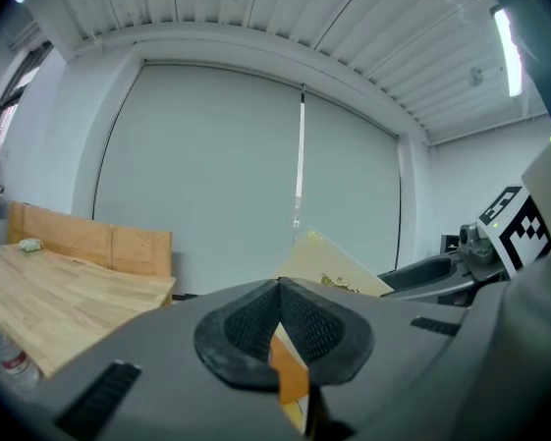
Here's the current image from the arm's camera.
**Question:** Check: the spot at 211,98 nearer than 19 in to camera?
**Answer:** no

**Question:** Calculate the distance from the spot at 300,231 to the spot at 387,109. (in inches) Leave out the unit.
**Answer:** 82.2

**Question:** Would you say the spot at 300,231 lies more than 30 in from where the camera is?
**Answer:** yes

